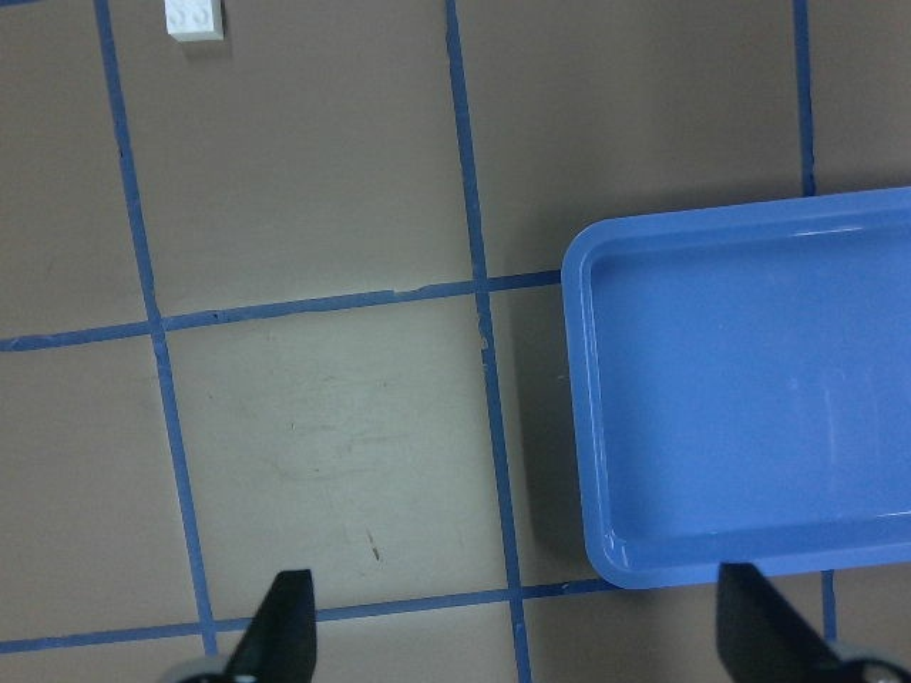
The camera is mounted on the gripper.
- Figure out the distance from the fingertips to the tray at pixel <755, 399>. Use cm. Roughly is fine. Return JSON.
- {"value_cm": 39}
